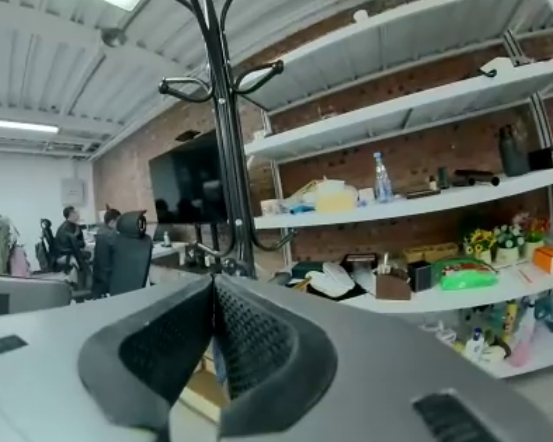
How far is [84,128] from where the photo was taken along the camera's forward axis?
2.194 metres

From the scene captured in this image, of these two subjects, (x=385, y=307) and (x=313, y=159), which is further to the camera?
(x=313, y=159)

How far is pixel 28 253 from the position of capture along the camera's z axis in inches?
92.21

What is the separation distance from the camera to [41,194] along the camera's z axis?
2.528 meters

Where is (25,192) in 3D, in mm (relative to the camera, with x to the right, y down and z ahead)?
(-4666, -265, 2249)

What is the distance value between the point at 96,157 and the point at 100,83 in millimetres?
2365

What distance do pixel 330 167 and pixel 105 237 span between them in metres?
2.095

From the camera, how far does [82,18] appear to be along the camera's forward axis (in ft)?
2.420

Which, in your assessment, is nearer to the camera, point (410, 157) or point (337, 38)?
point (337, 38)

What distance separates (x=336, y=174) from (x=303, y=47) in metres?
0.883

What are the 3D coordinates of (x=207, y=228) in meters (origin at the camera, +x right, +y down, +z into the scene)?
(-0.651, 0.081, 1.959)

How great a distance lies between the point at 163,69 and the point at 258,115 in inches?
47.68

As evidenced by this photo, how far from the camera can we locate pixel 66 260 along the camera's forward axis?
204.8 centimetres

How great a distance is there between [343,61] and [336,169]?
71.8cm

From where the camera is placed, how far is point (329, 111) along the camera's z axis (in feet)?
3.805

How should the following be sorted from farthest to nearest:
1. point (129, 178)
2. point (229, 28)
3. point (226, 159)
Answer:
point (129, 178) → point (229, 28) → point (226, 159)

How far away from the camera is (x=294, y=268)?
1.349m

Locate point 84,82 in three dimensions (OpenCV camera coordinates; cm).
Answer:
(-219.7, -159.3, 146.9)

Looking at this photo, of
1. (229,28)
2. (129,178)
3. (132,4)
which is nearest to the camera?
(132,4)

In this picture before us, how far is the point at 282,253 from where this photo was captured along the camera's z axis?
1746 mm

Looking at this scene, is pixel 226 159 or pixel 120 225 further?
pixel 120 225

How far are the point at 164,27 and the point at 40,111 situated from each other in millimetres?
2398

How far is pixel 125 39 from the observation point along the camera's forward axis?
36.31 inches
